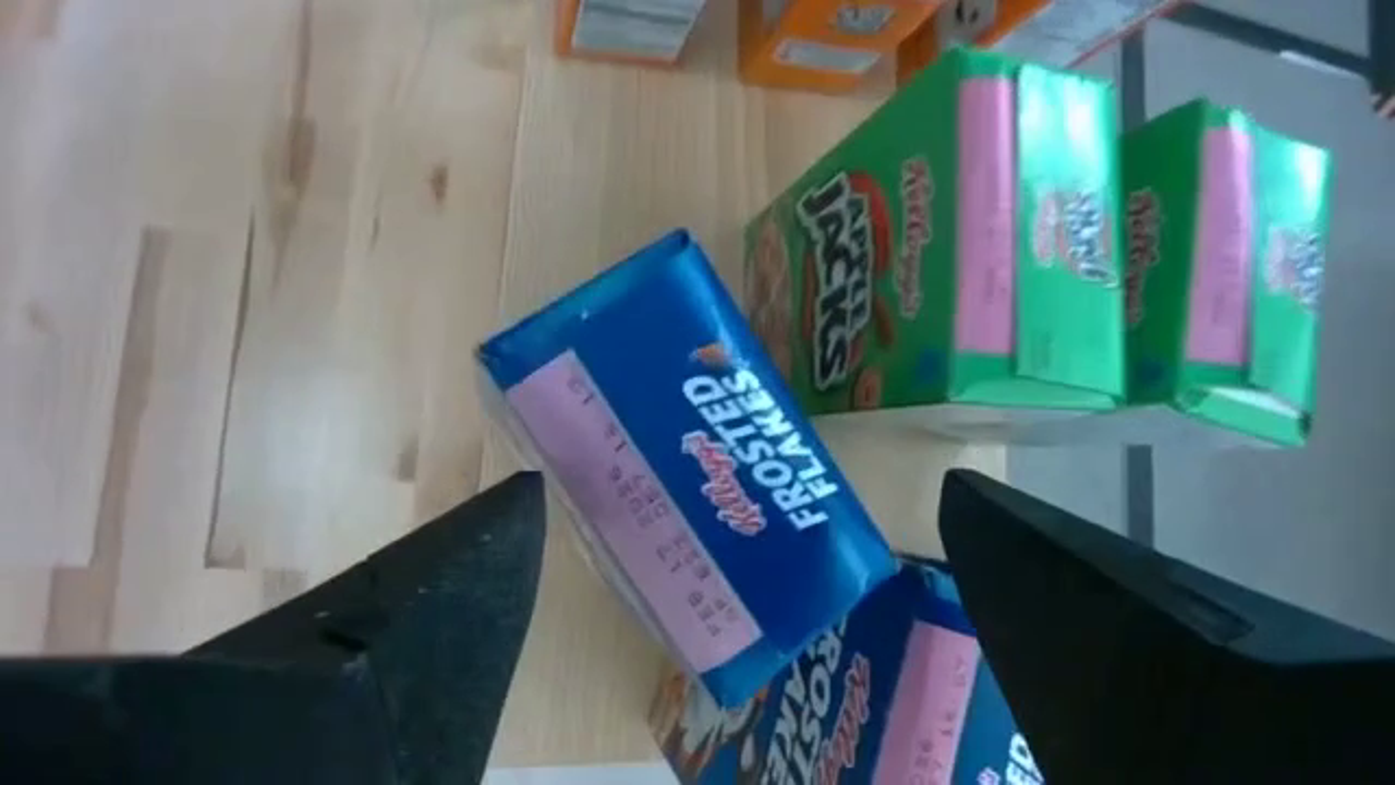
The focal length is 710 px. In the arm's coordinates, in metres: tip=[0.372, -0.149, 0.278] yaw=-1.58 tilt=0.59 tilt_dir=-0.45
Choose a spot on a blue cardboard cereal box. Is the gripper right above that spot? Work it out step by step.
Blue cardboard cereal box: at (733, 541)
Where the gripper would land: (754, 507)
Error right in the image ≈ -0.003 m
Error up in the image ≈ -0.005 m
Image right, in the arm's axes = (cos(yaw), sin(yaw)) = (cos(-1.58), sin(-1.58)) = (-0.009, -1.000)
Image up, in the arm's axes = (-sin(yaw), cos(yaw)) = (1.000, -0.009)
Move = error right × image right + error up × image up = -0.003 × (-0.009, -1.000) + (-0.005) × (1.000, -0.009) = (-0.005, 0.003) m
New position = tip + move = (0.372, -0.149) + (-0.005, 0.003) = (0.367, -0.146) m
Length of the move = √((-0.005)² + 0.003²) = 0.006 m
Lined up (within 0.02 m)? 0.006 < 0.02, so yes
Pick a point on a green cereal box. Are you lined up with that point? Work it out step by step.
Green cereal box: at (938, 247)
Where the gripper would land: (754, 507)
Error right in the image ≈ 0.044 m
Error up in the image ≈ 0.051 m
Image right, in the arm's axes = (cos(yaw), sin(yaw)) = (cos(-1.58), sin(-1.58)) = (-0.009, -1.000)
Image up, in the arm's axes = (-sin(yaw), cos(yaw)) = (1.000, -0.009)
Move = error right × image right + error up × image up = 0.044 × (-0.009, -1.000) + 0.051 × (1.000, -0.009) = (0.051, -0.044) m
New position = tip + move = (0.372, -0.149) + (0.051, -0.044) = (0.423, -0.193) m
Length of the move = √(0.051² + (-0.044)²) = 0.067 m
Lined up (within 0.02 m)? 0.067 ≥ 0.02, so no
